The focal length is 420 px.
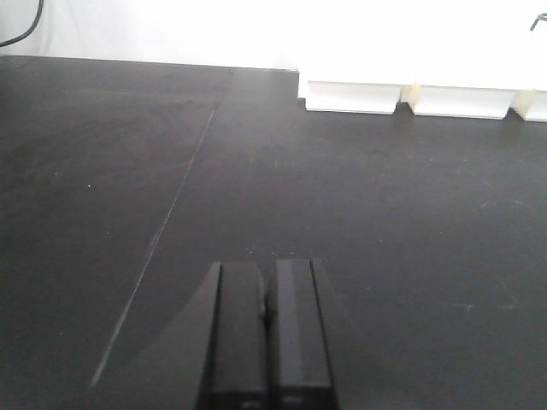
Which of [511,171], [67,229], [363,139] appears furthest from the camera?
[363,139]

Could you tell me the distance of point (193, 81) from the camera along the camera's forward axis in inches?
28.35

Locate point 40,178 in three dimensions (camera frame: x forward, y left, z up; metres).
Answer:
(0.439, 0.232, 0.008)

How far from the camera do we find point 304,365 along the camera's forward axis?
0.075m

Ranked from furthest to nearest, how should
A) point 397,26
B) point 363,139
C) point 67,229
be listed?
point 397,26, point 363,139, point 67,229

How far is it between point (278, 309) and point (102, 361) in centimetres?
21.8

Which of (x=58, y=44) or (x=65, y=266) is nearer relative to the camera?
(x=65, y=266)

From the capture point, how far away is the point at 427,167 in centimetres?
48.2

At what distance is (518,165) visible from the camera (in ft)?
1.628

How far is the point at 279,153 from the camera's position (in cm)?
50.3

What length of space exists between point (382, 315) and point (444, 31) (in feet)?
2.018

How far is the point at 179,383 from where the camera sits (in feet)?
0.216

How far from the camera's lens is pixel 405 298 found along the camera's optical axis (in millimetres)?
314

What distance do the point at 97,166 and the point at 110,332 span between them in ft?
0.768

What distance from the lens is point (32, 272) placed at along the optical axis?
32.6 cm

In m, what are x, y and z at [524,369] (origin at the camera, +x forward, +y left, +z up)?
(0.266, -0.162, -0.115)

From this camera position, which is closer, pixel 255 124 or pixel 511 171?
pixel 511 171

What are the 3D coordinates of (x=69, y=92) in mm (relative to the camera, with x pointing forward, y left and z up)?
(653, 301, 145)

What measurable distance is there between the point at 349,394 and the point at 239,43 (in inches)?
30.82

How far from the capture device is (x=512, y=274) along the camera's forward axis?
1.115 feet

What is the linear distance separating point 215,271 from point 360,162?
40.2 cm

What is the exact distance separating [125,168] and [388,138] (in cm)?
32.4

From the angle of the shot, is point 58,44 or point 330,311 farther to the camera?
point 58,44
